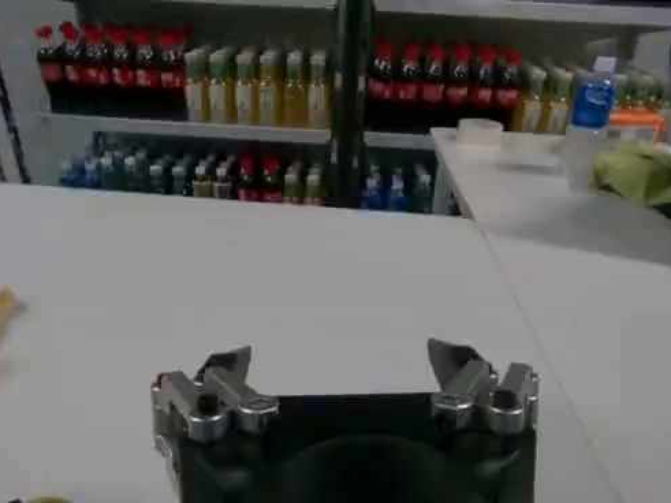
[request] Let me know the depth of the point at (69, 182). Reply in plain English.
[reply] The estimated depth of the point at (69, 182) from the camera is 142.7 centimeters.
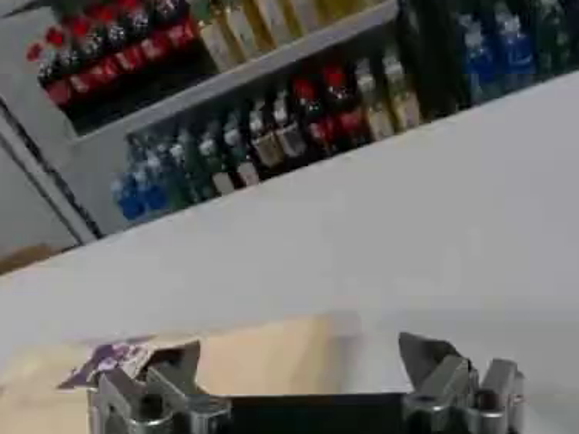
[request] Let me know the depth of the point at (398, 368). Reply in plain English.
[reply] The estimated depth of the point at (398, 368) from the camera is 27.1 centimeters.
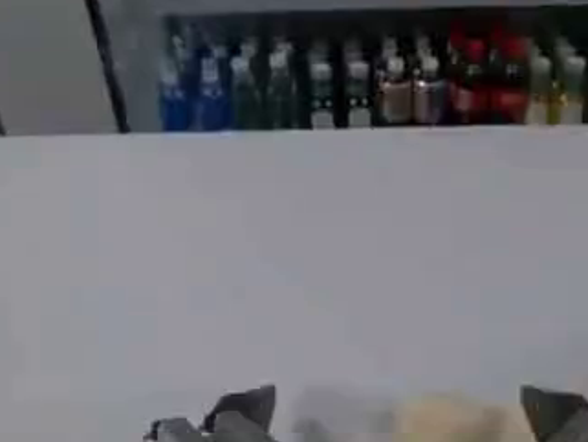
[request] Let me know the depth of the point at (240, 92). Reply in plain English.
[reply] The estimated depth of the point at (240, 92) from the camera is 119.0 centimeters.
